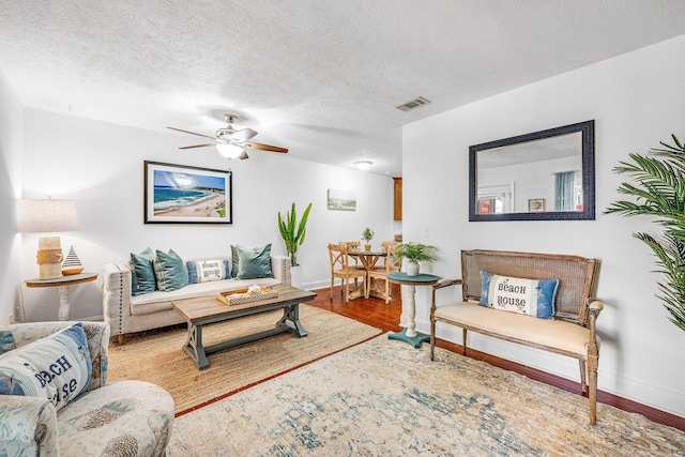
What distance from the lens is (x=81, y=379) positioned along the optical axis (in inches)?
50.3

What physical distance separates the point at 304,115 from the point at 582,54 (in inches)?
97.3

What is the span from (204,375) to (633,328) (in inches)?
127

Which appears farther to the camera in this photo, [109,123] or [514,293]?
[109,123]

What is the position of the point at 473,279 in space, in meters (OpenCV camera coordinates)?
(1.27, 0.50, 2.77)

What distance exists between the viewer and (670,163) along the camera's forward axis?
1.92 metres

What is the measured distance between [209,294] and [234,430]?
6.50ft

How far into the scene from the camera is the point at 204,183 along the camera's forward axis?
4.22 m

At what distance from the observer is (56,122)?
10.5 ft

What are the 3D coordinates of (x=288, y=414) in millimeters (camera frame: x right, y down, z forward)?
(-346, 1192, 1836)

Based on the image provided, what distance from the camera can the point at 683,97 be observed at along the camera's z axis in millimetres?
1875

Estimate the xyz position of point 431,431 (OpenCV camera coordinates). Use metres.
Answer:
(0.53, 1.20, 1.69)

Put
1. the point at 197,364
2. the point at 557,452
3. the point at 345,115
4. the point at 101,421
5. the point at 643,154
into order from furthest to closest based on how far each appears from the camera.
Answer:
the point at 345,115 > the point at 197,364 > the point at 643,154 > the point at 557,452 > the point at 101,421

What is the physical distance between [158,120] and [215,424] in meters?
3.30

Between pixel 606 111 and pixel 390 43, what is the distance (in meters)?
1.71

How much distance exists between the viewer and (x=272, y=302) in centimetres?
280

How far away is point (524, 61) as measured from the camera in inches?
86.0

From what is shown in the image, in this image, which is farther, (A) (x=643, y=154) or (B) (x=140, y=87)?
(B) (x=140, y=87)

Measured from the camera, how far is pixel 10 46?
2010 millimetres

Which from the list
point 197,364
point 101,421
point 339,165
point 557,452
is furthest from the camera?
point 339,165

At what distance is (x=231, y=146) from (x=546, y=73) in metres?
3.06

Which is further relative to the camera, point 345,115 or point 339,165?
point 339,165

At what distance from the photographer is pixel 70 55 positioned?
83.2 inches
